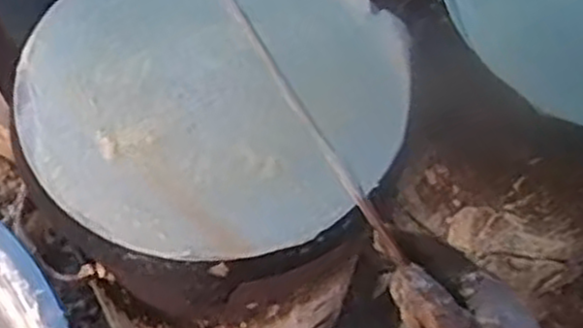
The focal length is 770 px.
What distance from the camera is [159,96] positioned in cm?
71.8

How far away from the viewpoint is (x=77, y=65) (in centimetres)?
74.1

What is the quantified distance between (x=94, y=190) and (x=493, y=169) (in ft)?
1.506

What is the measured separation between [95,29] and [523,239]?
0.578m

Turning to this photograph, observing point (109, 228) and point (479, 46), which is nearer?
point (109, 228)

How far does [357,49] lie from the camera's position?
0.749 meters

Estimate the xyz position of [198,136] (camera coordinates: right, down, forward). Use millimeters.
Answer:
(-87, -26, 706)

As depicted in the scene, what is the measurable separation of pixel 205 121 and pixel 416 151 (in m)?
0.360

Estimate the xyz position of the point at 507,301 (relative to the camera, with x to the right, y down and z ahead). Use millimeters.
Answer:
(134, 85, 486)

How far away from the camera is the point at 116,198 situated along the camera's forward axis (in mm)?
670

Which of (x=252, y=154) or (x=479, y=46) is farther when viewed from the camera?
(x=479, y=46)

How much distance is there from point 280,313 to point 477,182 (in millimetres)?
290

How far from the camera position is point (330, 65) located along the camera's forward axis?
2.427ft

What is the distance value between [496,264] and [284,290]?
1.236 feet

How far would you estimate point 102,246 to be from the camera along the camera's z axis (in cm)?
66.8

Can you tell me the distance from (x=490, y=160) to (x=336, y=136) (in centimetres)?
24.4

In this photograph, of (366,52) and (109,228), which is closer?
(109,228)

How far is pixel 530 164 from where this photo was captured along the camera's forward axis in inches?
33.01

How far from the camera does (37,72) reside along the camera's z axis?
0.734 m

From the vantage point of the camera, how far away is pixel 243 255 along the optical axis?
2.151 ft

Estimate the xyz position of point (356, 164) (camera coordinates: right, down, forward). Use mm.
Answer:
(60, 0, 709)
